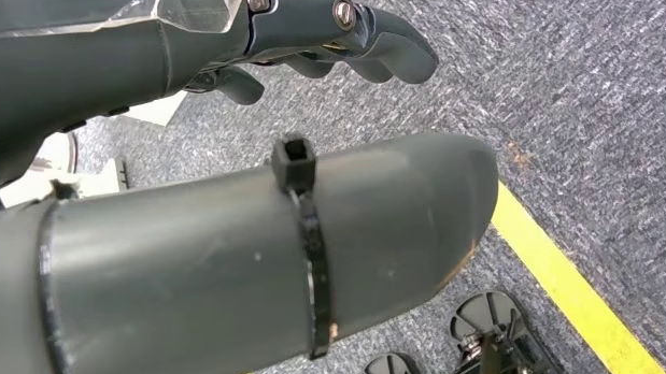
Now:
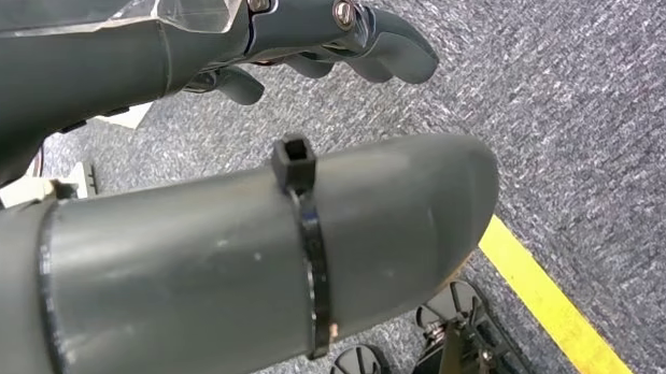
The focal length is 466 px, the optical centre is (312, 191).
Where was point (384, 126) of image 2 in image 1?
[418, 127]
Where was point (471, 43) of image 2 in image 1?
[512, 40]
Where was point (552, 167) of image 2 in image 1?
[599, 173]
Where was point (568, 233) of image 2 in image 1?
[617, 245]
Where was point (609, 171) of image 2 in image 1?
[664, 179]
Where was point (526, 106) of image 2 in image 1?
[571, 108]
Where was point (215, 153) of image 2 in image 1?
[244, 152]
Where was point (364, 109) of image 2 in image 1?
[396, 109]
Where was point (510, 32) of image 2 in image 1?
[555, 29]
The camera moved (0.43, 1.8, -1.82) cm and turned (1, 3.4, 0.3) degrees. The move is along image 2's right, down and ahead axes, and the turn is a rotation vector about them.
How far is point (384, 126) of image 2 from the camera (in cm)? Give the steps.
In image 1: (418, 127)
Lens distortion: small
Without the rotation = (418, 127) rotated by (-1, -3.4, -0.3) degrees = (389, 135)
Parallax in y = 135 − 126 = 9 px, too small to triangulate
Estimated depth ≈ 79.4 cm
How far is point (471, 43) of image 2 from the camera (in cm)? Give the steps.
In image 1: (512, 40)
Lens distortion: small
Without the rotation = (512, 40) rotated by (-1, -3.4, -0.3) degrees = (478, 51)
Parallax in y = 51 − 43 = 8 px, too small to triangulate
Estimated depth ≈ 70.2 cm
